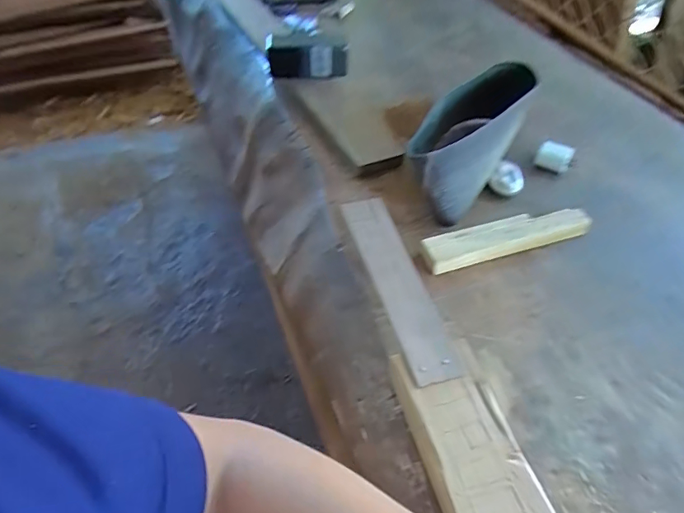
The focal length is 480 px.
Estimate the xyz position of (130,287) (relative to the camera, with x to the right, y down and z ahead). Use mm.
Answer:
(-634, 93, 1453)

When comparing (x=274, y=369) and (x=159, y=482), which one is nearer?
(x=159, y=482)

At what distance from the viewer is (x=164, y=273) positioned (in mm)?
1518

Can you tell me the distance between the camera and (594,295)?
522 millimetres

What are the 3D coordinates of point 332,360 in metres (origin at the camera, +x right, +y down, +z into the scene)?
(-0.010, 0.112, 0.520)

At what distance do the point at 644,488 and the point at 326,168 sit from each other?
0.484m

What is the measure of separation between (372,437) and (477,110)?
18.56 inches

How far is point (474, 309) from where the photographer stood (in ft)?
1.661

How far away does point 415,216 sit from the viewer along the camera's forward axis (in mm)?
607

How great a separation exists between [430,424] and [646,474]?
184 mm

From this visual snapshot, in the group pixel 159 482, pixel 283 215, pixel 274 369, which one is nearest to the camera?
pixel 159 482

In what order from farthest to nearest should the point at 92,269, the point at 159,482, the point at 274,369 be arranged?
the point at 92,269, the point at 274,369, the point at 159,482

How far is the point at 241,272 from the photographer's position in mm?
1498

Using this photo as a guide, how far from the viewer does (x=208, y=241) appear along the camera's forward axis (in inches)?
64.14

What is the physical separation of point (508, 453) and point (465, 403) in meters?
0.048

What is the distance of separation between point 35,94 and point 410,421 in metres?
2.659

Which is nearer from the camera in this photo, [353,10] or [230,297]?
[353,10]

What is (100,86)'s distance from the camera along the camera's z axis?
2.333 m

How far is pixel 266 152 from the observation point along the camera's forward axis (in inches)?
31.26

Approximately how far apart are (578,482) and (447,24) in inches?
34.32

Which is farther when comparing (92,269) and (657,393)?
(92,269)

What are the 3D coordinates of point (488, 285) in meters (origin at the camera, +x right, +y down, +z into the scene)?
(0.160, 0.032, 0.529)

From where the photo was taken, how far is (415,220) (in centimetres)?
59.9
